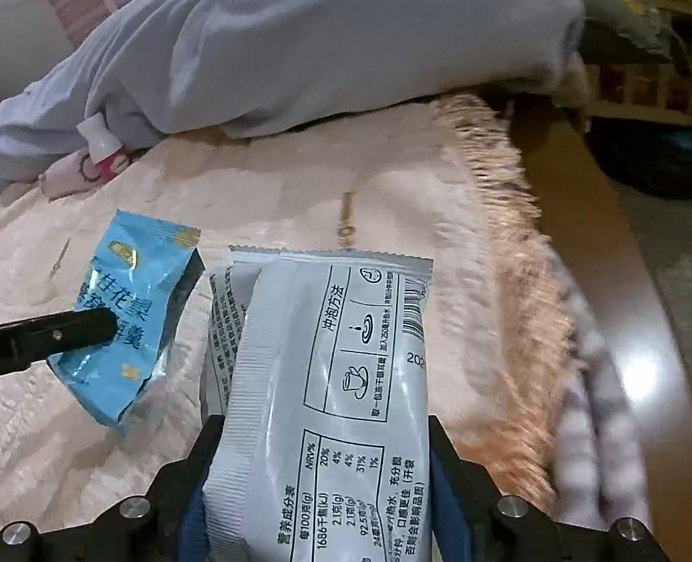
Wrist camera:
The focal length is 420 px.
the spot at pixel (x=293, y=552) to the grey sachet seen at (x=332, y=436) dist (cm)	3
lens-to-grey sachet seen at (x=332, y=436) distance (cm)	9
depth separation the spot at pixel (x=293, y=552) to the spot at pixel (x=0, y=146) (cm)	52
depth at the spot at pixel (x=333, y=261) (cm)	13
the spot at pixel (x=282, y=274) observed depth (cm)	12
